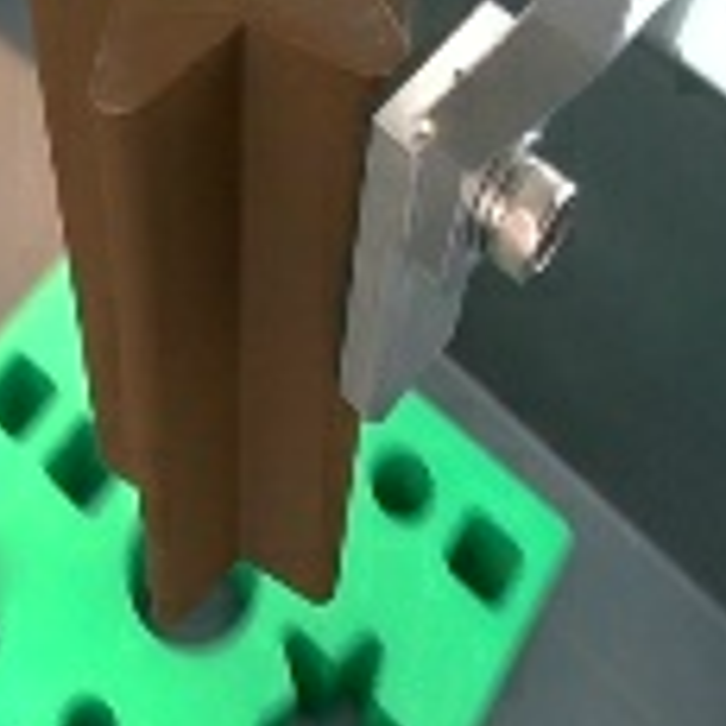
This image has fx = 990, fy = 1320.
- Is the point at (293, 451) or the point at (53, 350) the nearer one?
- the point at (293, 451)
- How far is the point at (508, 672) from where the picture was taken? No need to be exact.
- approx. 44cm
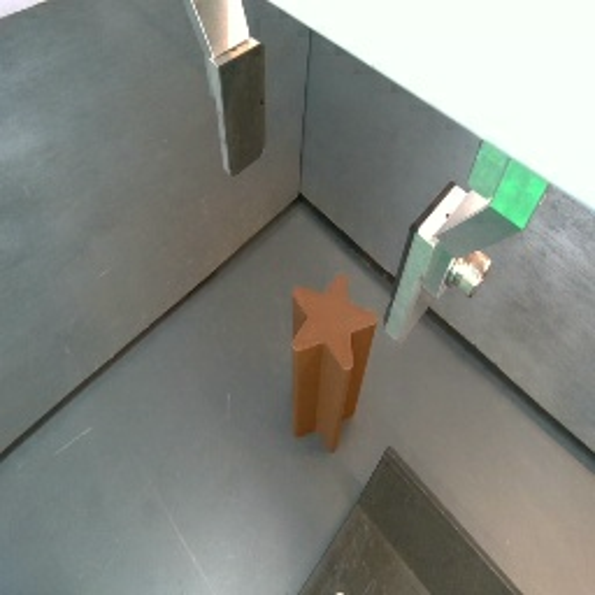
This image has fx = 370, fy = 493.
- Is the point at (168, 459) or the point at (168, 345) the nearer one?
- the point at (168, 459)
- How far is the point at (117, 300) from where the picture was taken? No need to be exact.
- approx. 32cm
